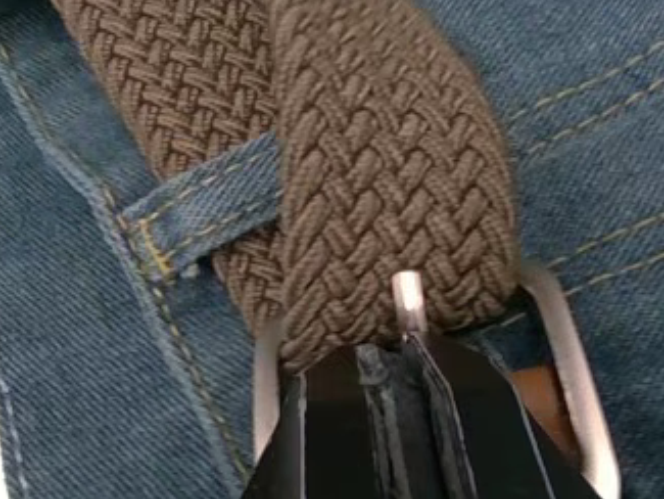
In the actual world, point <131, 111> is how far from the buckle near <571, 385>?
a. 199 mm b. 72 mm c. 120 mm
b

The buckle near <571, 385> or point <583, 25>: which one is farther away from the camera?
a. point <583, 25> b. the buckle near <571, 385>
a

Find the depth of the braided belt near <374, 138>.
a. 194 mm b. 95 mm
b

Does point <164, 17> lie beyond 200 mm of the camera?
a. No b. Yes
a

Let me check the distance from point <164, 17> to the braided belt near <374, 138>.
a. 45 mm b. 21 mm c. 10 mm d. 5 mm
a

